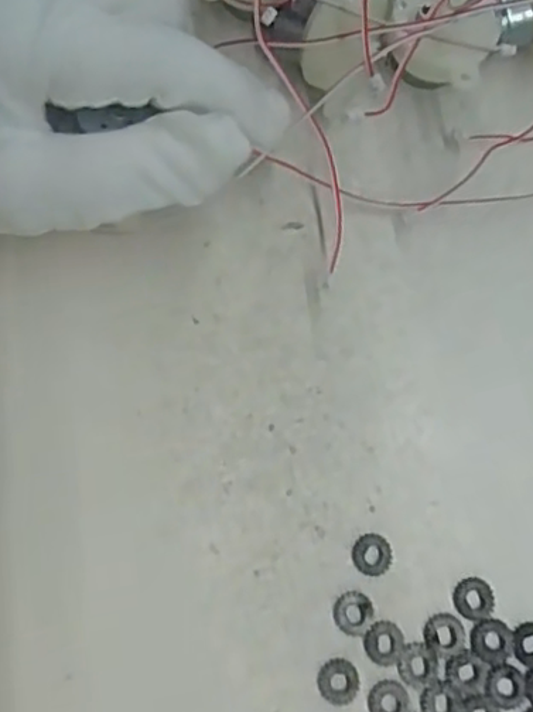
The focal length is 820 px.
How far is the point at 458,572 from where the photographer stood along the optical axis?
0.785 feet

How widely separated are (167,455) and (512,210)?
0.127 metres

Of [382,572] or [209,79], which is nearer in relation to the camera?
[209,79]

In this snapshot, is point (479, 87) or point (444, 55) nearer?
point (444, 55)

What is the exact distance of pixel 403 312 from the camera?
24.7 cm

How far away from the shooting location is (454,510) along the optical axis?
242mm

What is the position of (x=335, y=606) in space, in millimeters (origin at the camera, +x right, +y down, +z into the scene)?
(18, 65, 235)

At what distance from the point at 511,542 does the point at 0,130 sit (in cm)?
17.7

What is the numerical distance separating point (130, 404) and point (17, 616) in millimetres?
60

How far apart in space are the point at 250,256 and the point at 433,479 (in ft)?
0.268

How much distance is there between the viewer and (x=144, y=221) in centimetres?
24.3

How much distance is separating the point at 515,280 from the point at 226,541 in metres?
0.114

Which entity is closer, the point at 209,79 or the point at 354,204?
the point at 209,79

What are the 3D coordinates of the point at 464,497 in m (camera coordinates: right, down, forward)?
(0.055, 0.038, 0.243)

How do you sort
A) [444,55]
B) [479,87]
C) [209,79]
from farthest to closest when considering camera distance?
[479,87] → [444,55] → [209,79]

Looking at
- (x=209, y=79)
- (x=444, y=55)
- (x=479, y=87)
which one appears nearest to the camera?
(x=209, y=79)

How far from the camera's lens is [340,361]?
0.245m

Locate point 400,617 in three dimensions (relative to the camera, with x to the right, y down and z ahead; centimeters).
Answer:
(3.5, 6.8, 23.7)

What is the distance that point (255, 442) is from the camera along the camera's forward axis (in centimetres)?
23.8

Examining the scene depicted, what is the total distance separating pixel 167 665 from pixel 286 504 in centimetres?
5.1

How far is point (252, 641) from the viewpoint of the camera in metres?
0.231

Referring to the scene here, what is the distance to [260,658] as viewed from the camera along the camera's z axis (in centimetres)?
23.0

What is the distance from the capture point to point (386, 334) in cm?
24.6
